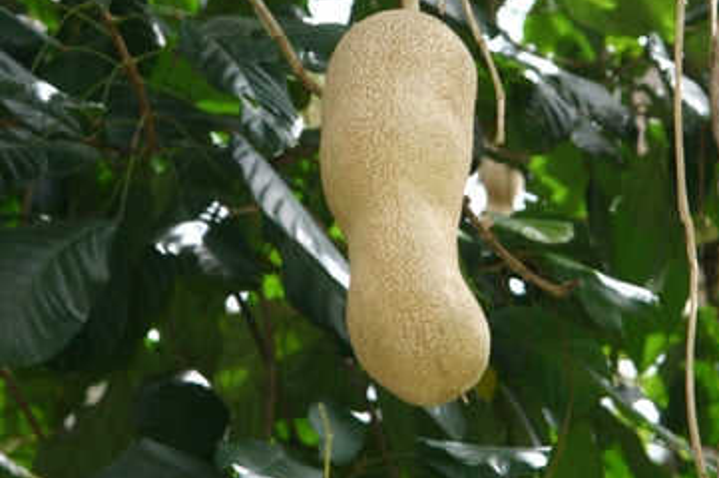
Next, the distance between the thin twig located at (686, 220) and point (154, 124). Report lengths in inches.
about 39.8 in

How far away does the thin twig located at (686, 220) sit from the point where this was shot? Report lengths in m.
about 1.863 m

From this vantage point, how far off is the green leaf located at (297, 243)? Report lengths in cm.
about 244.7 cm

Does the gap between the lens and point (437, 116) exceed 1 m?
yes

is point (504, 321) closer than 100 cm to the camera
no

